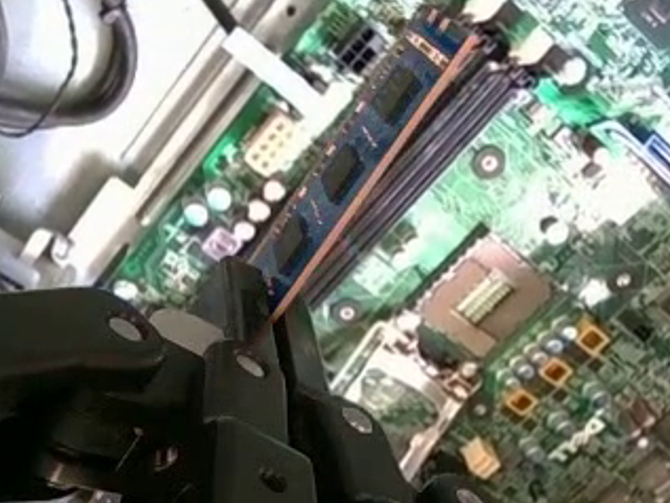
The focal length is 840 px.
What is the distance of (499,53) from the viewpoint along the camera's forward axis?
0.283 metres

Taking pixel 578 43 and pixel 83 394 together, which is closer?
pixel 83 394

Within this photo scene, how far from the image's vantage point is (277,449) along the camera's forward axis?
9.6 centimetres

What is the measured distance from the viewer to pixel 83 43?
0.934ft

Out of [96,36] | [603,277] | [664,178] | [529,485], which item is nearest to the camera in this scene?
[96,36]

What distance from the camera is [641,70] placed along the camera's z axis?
30.3 centimetres

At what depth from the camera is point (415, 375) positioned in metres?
0.335

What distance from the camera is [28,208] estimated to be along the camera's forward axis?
0.304 metres

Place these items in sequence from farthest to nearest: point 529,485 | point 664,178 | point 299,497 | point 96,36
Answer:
1. point 529,485
2. point 664,178
3. point 96,36
4. point 299,497

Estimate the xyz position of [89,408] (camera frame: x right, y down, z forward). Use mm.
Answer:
(-31, 20, 101)

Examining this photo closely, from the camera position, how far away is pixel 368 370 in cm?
33.7

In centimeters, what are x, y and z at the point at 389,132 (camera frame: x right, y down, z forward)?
(1.0, -2.1, 15.8)

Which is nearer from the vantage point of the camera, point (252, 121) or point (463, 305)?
point (252, 121)

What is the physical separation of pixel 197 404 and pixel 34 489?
2.3cm

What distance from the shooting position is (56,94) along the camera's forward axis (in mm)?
289

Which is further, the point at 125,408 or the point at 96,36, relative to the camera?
the point at 96,36

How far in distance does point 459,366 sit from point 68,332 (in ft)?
0.843

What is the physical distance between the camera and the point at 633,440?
0.371m

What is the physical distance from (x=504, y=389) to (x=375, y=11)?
6.26 inches

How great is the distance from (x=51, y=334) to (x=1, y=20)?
18.3 cm

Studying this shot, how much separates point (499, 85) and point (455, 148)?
0.024 metres

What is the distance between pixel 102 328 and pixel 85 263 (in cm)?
21.2

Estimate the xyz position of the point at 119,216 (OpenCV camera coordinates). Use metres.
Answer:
(-0.079, -0.013, 0.301)
